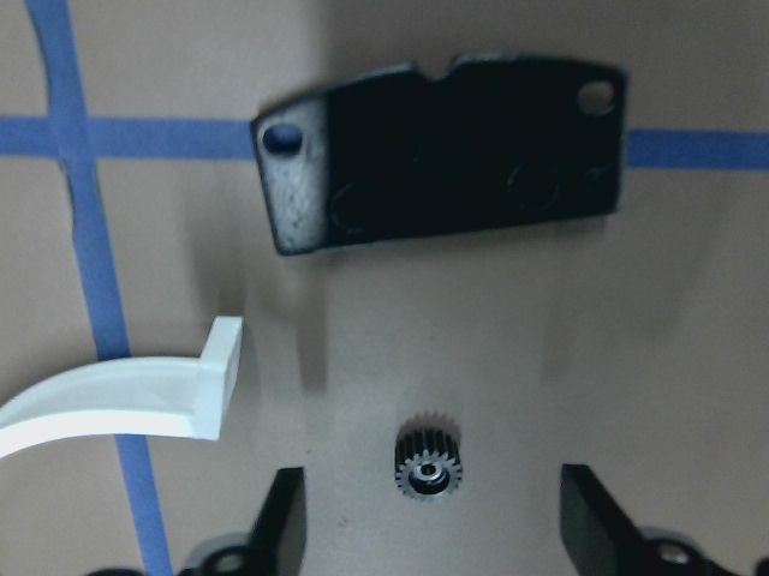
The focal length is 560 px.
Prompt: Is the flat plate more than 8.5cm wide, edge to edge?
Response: No.

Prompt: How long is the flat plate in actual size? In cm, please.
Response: 8.8cm.

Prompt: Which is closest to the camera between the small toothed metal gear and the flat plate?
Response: The flat plate.

